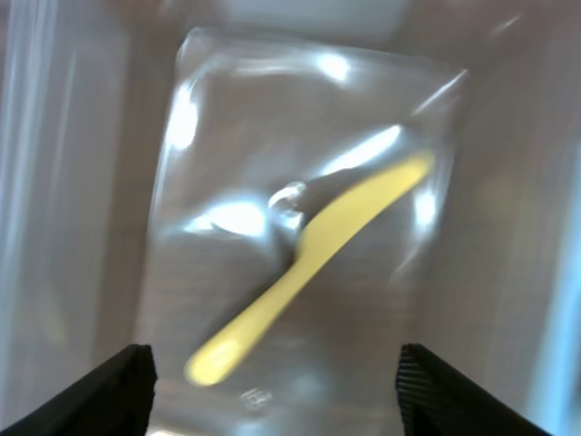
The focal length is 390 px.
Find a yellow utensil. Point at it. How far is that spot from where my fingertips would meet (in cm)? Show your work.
Where the fingertips would meet: pixel (269, 361), depth ≈ 9.5 cm
Yellow utensil: pixel (368, 198), depth ≈ 22.0 cm
Ahead = object depth − fingertip depth = 22.0 − 9.5 = 12.5 cm
Right of the fingertips ≈ 5.5 cm
Down from the fingertips ≈ -4.5 cm
Total distance = √(ahead² + right² + down²) = √(12.5² + 5.5² + (-4.5)²) = 14.4 cm
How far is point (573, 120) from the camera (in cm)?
20.8
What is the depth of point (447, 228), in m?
0.22
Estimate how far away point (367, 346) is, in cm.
22.6
